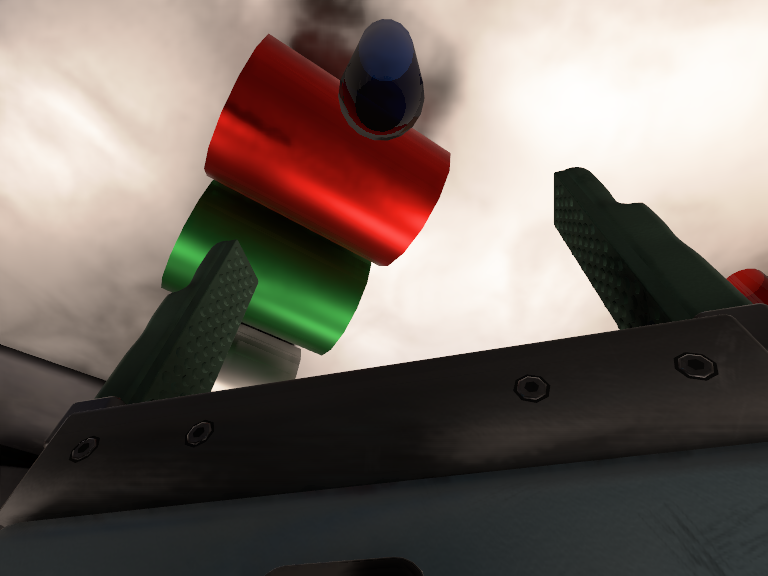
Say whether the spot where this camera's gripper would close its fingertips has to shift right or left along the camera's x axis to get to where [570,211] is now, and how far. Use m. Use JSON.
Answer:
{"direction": "right", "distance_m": 0.052}

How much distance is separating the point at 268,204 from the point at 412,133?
71 millimetres

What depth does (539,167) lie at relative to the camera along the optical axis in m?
0.232

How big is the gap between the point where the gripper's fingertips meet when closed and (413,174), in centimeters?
3.9

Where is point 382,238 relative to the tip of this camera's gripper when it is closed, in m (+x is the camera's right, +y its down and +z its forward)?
(-0.004, -0.002, 0.035)

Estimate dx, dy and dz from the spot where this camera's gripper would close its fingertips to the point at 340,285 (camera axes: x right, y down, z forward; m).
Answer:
(-0.025, 0.019, 0.066)

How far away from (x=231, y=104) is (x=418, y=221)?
0.279ft

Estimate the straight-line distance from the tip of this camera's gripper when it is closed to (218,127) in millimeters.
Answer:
77

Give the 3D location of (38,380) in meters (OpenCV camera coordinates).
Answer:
(-0.272, 0.073, 0.335)

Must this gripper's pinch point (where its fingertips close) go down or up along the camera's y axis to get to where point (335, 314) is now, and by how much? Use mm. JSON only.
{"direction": "down", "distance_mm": 34}

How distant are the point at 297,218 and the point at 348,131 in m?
0.045

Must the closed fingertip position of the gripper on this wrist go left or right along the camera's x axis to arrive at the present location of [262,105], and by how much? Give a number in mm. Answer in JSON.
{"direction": "left", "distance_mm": 48}

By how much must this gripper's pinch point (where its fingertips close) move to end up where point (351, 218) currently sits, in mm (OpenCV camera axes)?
(-17, -9, 30)

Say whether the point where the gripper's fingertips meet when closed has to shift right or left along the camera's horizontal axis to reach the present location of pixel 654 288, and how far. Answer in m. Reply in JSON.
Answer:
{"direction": "right", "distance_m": 0.052}

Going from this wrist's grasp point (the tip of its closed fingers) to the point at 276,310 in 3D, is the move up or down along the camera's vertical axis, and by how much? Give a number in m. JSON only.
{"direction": "down", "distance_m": 0.031}

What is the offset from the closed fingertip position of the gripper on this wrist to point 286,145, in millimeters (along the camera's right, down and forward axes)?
(-41, -35, 12)

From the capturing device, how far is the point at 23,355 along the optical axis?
325 millimetres

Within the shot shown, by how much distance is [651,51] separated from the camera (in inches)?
7.78

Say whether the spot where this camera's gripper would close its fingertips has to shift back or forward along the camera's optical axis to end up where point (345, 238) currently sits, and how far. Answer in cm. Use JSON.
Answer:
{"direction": "forward", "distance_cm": 4.1}

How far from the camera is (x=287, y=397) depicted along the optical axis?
0.222ft
